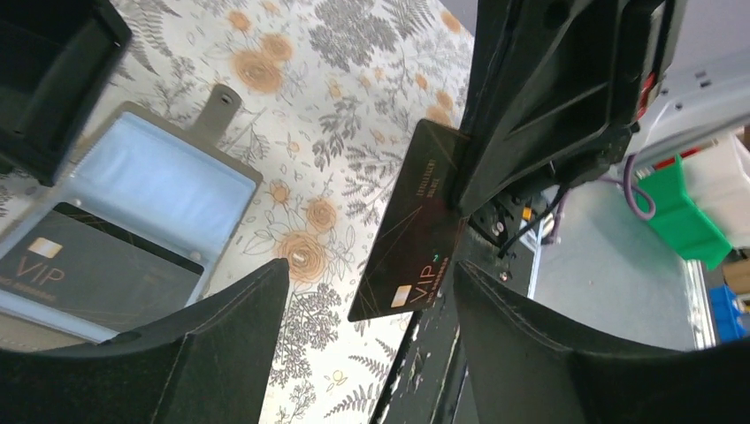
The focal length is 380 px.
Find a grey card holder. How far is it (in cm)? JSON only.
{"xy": [113, 251], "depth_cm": 21.3}
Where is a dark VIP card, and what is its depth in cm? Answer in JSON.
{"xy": [420, 230], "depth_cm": 15.5}
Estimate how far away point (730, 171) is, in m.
0.603
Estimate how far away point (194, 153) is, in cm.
25.9
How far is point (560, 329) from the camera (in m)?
0.079
